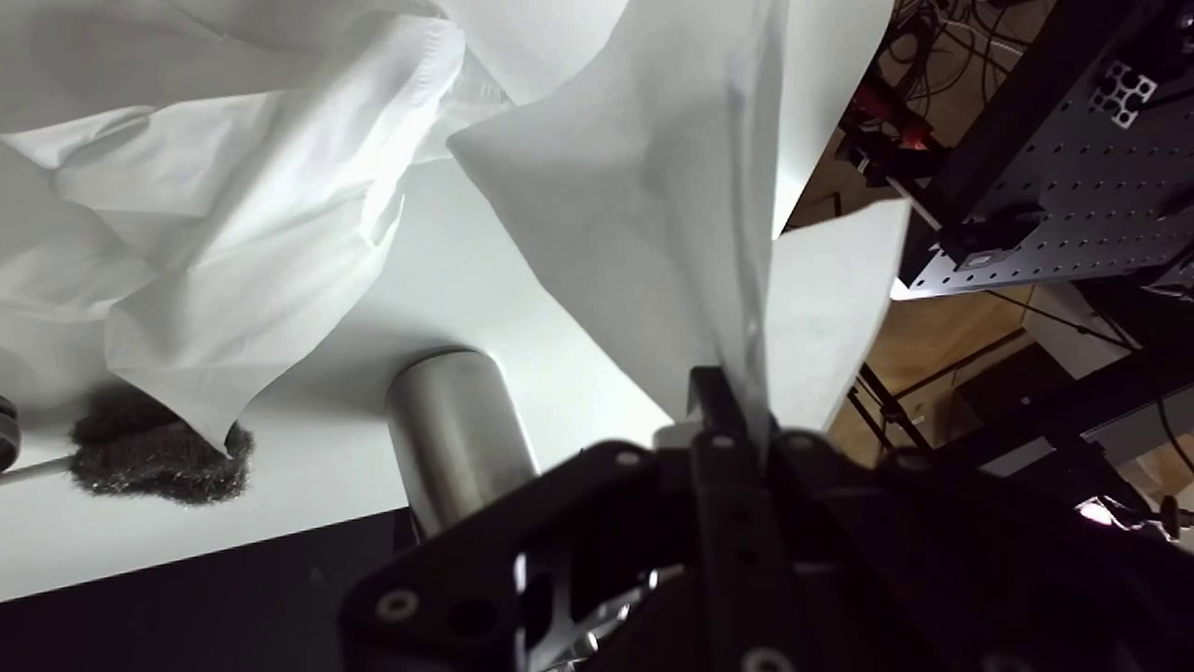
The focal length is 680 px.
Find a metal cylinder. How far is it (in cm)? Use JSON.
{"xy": [456, 429], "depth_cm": 46.3}
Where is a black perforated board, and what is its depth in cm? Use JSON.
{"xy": [1091, 205], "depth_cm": 58.8}
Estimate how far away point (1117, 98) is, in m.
0.475
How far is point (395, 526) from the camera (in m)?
0.659
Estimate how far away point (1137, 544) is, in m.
0.101
